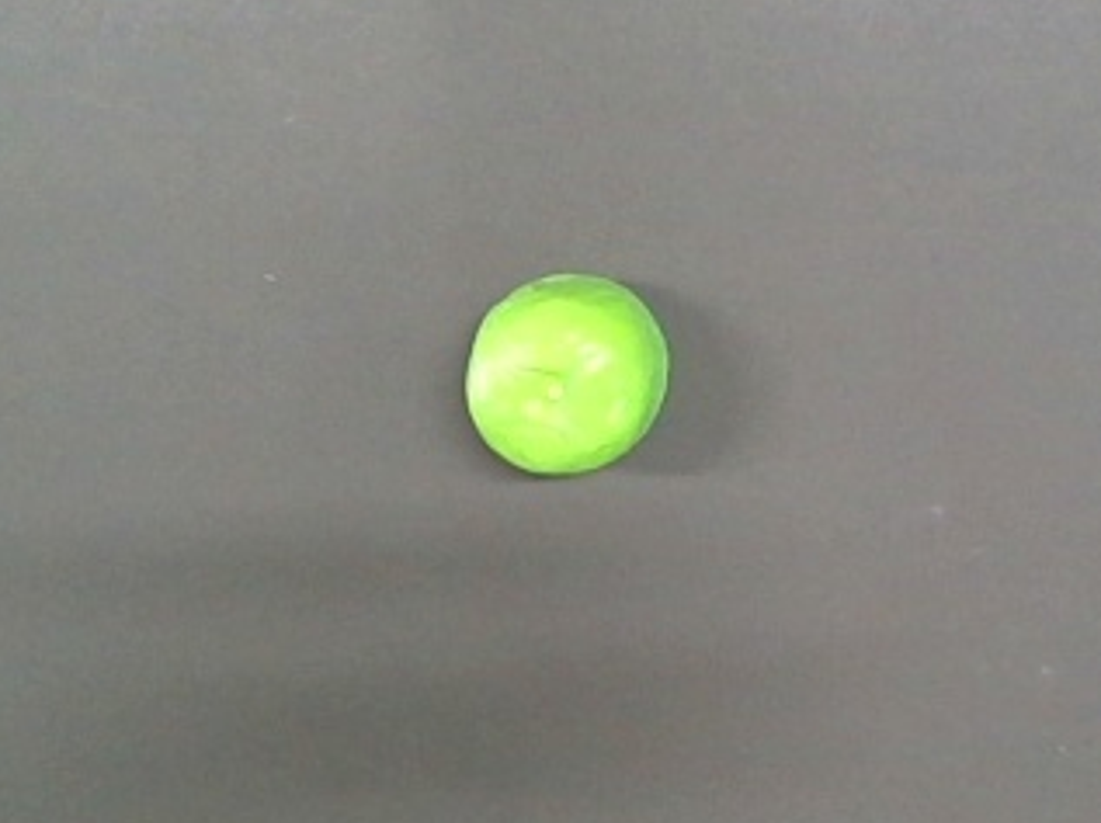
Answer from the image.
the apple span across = 7.6 cm
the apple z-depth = 49.2 cm
